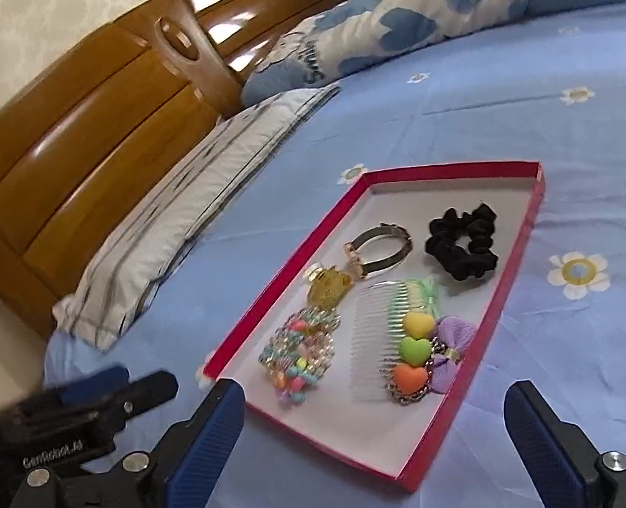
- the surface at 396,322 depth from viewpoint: 257 mm
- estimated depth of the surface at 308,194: 539 mm
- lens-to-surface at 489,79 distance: 517 mm
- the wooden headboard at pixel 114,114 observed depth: 929 mm
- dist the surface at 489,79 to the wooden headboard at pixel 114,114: 940 mm
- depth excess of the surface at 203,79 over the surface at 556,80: 692 mm
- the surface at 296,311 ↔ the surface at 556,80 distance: 464 mm
